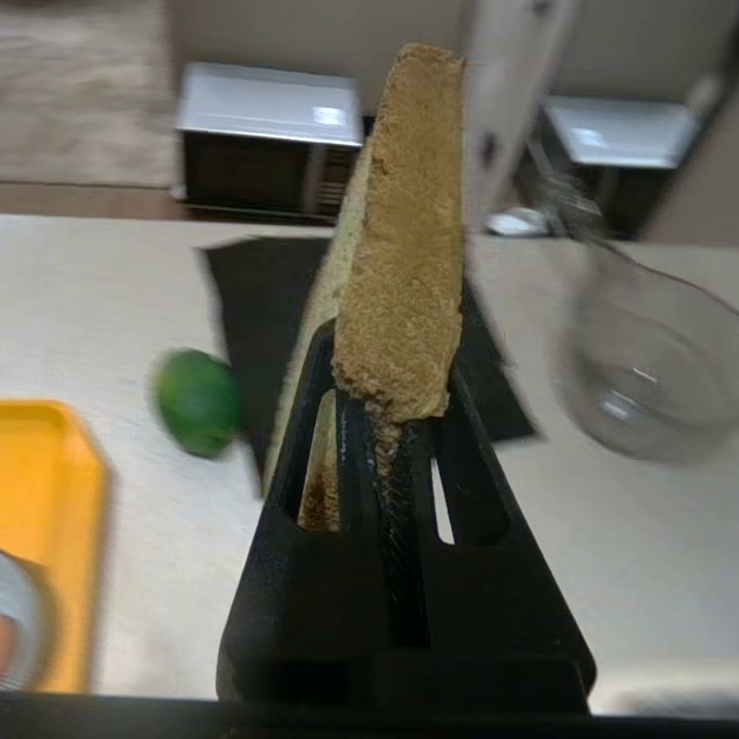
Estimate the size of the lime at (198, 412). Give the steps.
Actual size ≈ 8.2 cm
Edge pixels: (189, 349), (205, 456)
Size in the image = √((205 − 189)² + (456 − 349)²) = 108 px
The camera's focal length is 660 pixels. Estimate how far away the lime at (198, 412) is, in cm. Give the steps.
Distance = focal length × actual size / size in the image = 660 × 8.2 / 108 = 50.1 cm
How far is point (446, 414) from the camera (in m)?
0.101
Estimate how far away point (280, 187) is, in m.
1.861
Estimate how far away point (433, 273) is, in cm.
10.4
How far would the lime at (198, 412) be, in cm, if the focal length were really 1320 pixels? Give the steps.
Distance = focal length × actual size / size in the image = 1320 × 8.2 / 108 = 100.2 cm
